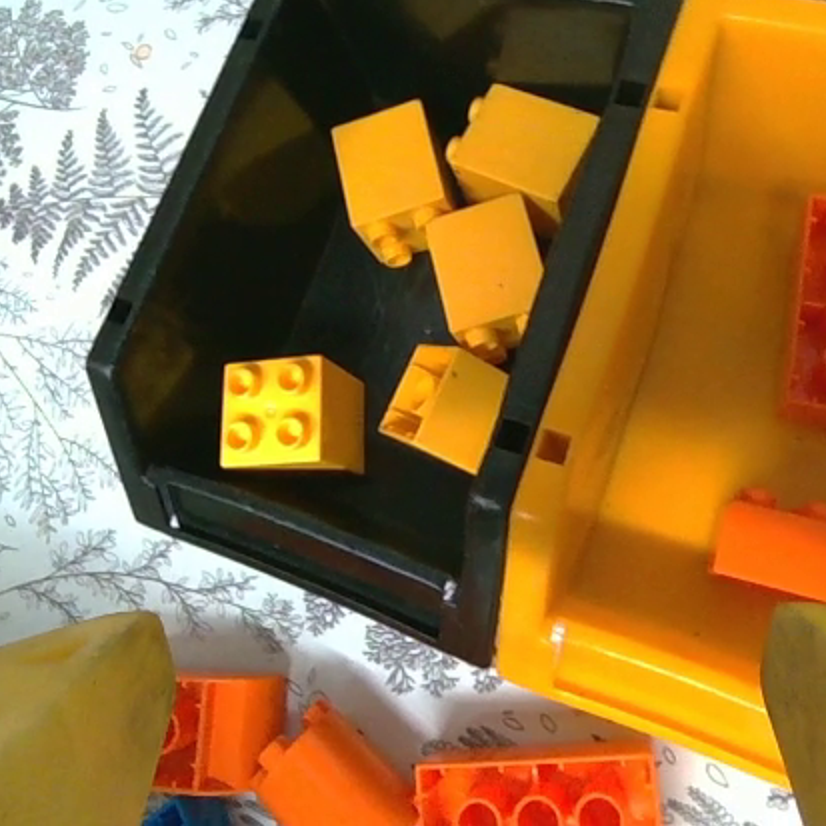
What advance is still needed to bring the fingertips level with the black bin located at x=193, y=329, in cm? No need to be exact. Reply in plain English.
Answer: In the gripper's forward direction, the gap from the tips to the black bin located at x=193, y=329 measures 14 centimetres.
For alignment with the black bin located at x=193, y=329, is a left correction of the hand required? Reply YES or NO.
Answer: YES.
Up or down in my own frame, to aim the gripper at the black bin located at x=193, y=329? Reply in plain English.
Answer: To aim directly at the black bin located at x=193, y=329, the end effector must shift, in its own frame, down.
